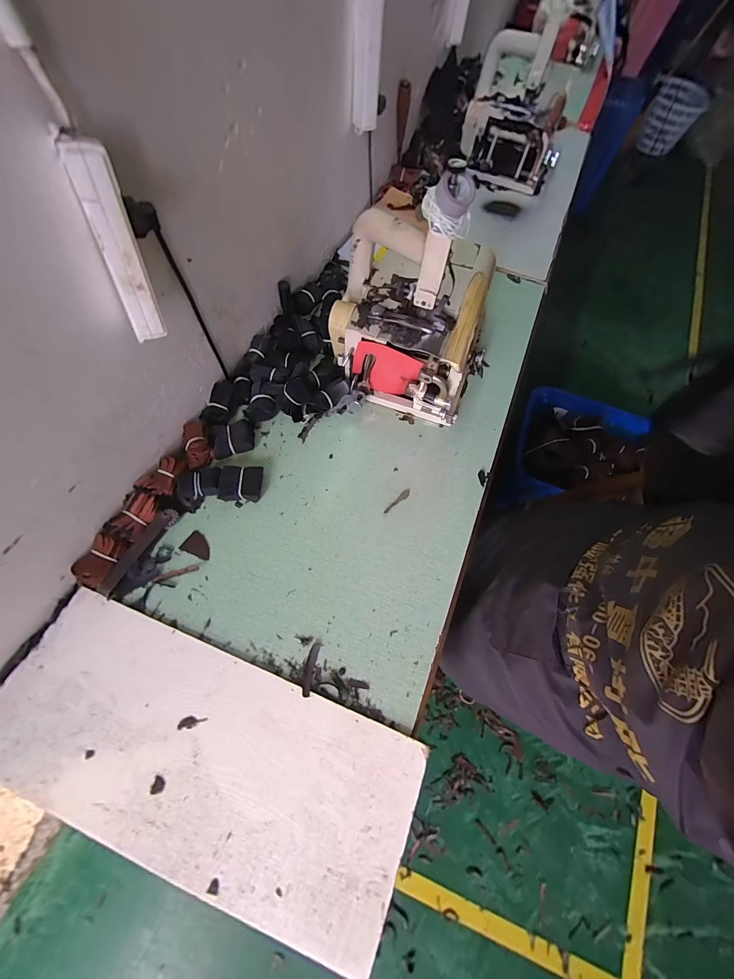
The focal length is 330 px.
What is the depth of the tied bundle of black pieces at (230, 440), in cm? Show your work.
Endpoints: (212, 445), (255, 432)
Actual span ~ 8.5 cm
Span in the image = sqrt((255 - 212)**2 + (445 - 432)**2) = 45 px
Depth = focal length * actual span / span in the image = 330 * 8.5 / 45 = 62.3 cm
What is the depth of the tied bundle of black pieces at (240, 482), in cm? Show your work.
Endpoints: (217, 484), (263, 484)
Actual span ~ 8.0 cm
Span in the image = 263 - 217 = 46 px
Depth = focal length * actual span / span in the image = 330 * 8.0 / 46 = 57.4 cm
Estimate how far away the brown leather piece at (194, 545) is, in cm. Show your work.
Endpoints: (180, 544), (209, 558)
Actual span ~ 5.3 cm
Span in the image = sqrt((209 - 180)**2 + (558 - 544)**2) = 32 px
Depth = focal length * actual span / span in the image = 330 * 5.3 / 32 = 54.7 cm
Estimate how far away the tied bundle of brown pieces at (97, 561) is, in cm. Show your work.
Endpoints: (116, 536), (79, 584)
Actual span ~ 9.3 cm
Span in the image = sqrt((116 - 79)**2 + (584 - 536)**2) = 61 px
Depth = focal length * actual span / span in the image = 330 * 9.3 / 61 = 50.3 cm
